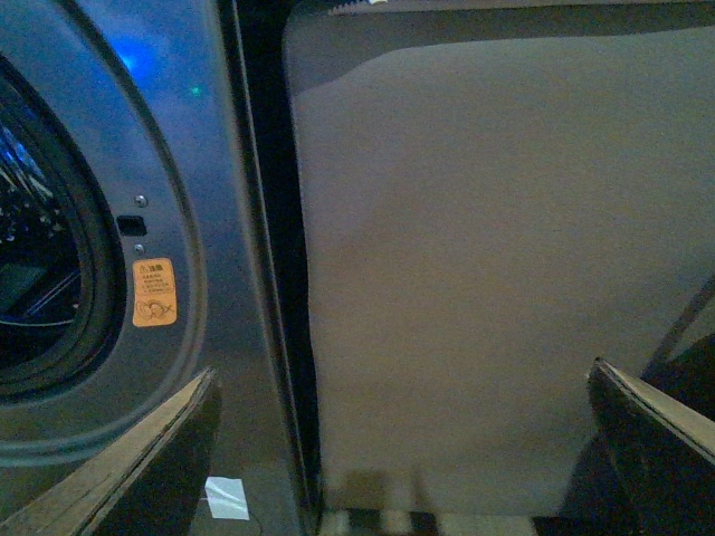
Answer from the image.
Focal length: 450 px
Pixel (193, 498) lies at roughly 8.7 centimetres from the camera.
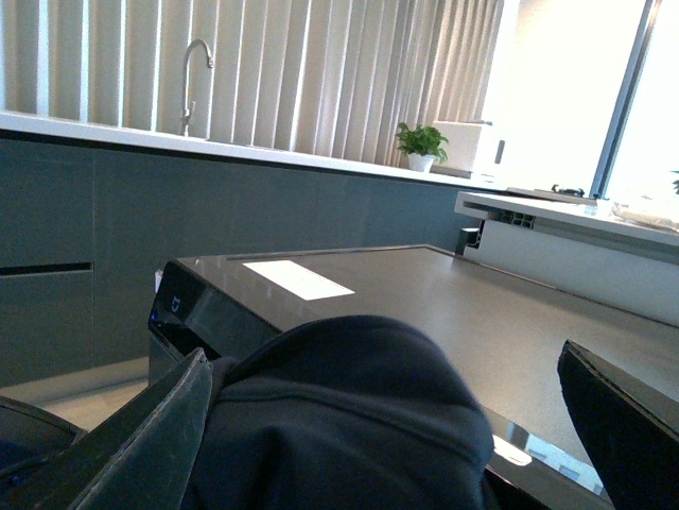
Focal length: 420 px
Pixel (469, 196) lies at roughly 83.5 centimetres from the camera.
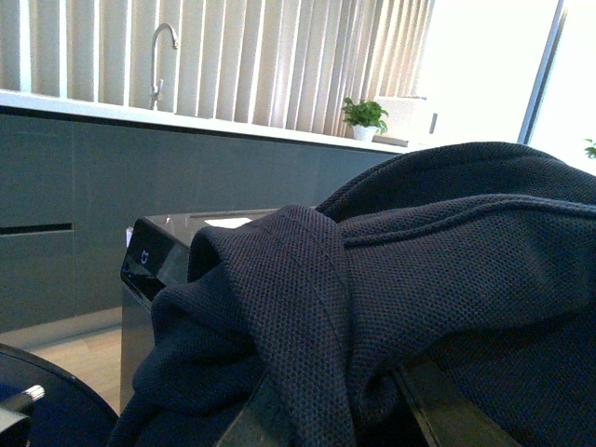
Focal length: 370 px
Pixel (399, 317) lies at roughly 7.1 centimetres from the camera.
